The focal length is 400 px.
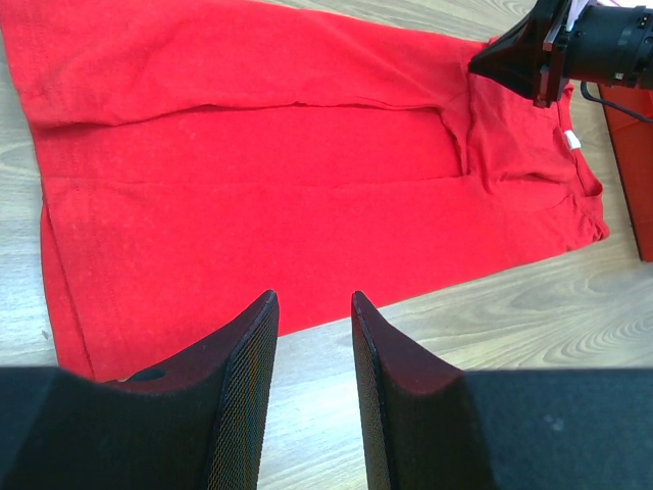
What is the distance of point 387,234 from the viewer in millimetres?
354

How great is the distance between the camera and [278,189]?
1.020 ft

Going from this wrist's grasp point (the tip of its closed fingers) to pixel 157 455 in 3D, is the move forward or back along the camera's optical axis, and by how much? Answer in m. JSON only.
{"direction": "back", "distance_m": 0.094}

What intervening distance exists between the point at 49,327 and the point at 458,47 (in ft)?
1.517

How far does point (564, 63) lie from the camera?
0.330 m

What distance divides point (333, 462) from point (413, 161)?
0.274 meters

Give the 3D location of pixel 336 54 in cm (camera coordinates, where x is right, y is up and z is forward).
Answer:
(0.6, 17.5, 35.6)

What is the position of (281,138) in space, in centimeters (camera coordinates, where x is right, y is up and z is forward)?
(-3.9, 9.0, 32.2)

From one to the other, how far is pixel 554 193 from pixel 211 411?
519mm

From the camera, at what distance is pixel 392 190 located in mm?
367

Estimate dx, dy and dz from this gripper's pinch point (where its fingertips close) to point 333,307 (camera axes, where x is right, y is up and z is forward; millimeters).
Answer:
(9, -27, 167)

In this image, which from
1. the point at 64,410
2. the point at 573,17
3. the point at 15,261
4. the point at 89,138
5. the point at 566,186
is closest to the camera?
the point at 64,410

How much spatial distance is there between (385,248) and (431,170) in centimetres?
10.5

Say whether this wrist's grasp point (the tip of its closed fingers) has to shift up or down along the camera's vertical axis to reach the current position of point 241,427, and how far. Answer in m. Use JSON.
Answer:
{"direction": "down", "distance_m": 0.021}

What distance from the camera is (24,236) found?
23.0cm

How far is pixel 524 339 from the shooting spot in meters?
0.429

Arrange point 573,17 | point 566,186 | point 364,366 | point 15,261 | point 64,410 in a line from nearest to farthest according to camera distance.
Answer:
point 64,410 → point 364,366 → point 15,261 → point 573,17 → point 566,186

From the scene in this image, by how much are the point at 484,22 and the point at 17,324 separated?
562 millimetres

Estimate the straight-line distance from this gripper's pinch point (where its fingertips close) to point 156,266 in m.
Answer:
0.151

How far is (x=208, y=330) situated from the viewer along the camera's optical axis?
266mm

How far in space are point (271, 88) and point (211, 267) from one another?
15.4 centimetres

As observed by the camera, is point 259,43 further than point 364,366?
Yes

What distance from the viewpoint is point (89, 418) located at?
0.040 m

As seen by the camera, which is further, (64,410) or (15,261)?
(15,261)

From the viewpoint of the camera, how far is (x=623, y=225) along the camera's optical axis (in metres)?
0.581

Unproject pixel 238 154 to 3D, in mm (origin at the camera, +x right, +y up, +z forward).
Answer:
(-69, 72, 302)

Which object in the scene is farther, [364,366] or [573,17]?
[573,17]
